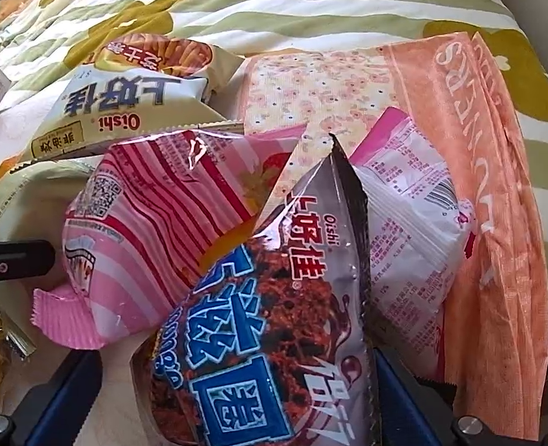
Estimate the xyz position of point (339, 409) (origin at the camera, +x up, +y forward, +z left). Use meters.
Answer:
(-0.046, 0.081, -0.018)

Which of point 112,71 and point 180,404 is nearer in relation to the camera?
point 180,404

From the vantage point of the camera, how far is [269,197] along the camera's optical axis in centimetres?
13.2

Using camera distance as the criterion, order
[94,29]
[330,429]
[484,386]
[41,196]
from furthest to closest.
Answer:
[94,29] → [41,196] → [484,386] → [330,429]

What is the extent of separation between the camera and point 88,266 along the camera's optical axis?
0.354 feet

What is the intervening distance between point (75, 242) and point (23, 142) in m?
0.211

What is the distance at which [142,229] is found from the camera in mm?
116

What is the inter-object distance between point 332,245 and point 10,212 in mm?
158

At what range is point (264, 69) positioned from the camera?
246mm

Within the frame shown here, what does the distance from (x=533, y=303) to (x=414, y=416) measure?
2.93 inches

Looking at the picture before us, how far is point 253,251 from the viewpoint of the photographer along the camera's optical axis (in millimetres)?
100

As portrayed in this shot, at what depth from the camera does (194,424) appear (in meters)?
0.088

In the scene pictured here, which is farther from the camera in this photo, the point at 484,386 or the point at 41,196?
the point at 41,196

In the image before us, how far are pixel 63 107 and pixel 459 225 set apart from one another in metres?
0.193

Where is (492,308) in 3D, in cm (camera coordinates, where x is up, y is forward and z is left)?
(-3.2, 12.1, -8.8)

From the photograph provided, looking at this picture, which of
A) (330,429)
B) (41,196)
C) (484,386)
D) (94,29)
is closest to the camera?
(330,429)

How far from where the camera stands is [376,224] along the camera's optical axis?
0.143m

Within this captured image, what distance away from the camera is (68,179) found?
0.157 metres

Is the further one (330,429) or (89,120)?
(89,120)

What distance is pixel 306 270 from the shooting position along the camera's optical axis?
95 millimetres

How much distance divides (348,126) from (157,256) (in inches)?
5.82

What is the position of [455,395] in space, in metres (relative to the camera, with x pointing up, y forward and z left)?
(-0.075, 0.134, -0.085)

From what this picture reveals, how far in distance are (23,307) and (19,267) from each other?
0.036m
